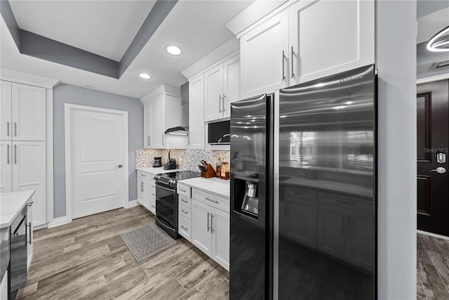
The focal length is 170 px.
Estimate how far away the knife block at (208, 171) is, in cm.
260.2
